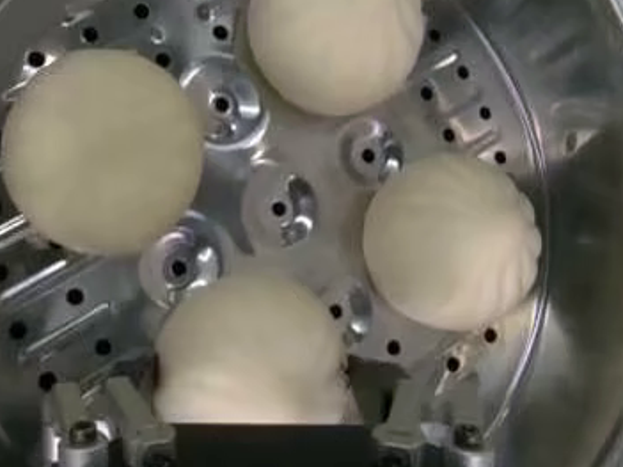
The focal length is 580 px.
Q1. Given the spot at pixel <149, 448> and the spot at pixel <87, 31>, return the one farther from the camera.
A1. The spot at pixel <87, 31>

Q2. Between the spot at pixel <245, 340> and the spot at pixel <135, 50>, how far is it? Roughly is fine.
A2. 13 cm

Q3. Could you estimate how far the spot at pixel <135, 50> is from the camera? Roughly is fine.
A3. 24 cm

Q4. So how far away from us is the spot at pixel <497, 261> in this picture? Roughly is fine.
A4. 24 cm

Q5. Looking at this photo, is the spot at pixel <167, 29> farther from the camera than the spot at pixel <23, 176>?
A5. Yes

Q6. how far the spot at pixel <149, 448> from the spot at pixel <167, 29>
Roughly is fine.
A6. 18 cm

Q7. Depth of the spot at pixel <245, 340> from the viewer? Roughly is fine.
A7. 23 cm

